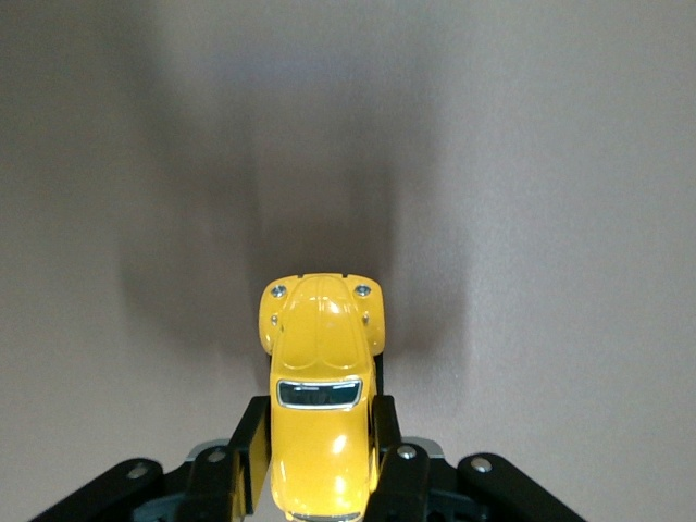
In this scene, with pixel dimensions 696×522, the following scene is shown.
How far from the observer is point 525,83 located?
151mm

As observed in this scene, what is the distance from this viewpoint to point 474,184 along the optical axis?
15.8 centimetres

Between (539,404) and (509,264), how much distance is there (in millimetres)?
60

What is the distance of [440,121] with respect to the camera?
15.5cm

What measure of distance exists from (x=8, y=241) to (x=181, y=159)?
80mm

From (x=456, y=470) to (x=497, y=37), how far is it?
0.14 metres

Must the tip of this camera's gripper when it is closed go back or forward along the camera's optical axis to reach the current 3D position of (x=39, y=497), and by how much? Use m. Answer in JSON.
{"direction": "forward", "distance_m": 0.023}

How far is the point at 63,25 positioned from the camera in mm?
155

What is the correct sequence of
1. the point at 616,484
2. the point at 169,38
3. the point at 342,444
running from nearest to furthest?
1. the point at 342,444
2. the point at 169,38
3. the point at 616,484

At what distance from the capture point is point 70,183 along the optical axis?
164 mm

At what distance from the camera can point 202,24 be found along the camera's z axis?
6.00 inches

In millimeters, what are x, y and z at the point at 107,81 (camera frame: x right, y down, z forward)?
(-92, -69, 157)

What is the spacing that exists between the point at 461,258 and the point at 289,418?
0.09 meters

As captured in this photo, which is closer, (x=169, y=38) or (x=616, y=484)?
(x=169, y=38)

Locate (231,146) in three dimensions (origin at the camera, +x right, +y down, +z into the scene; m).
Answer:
(-0.045, -0.044, 0.159)

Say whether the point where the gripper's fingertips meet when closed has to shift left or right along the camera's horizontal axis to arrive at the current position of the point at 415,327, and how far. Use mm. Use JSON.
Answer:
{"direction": "right", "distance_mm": 37}

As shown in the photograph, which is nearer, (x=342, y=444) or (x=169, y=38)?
(x=342, y=444)

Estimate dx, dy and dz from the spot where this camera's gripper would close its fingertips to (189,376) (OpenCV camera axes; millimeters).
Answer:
(-57, -12, 12)

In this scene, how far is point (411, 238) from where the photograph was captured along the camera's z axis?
0.533 feet

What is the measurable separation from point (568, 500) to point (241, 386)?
147 millimetres

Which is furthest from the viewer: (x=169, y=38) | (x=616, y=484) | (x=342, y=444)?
(x=616, y=484)

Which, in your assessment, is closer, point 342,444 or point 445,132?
point 342,444

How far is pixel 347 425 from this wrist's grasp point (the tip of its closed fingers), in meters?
0.04

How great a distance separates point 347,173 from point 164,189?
0.235ft

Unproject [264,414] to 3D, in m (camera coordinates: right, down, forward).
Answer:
(-0.029, 0.052, 0.143)

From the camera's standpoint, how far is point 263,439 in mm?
139

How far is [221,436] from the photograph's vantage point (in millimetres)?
179
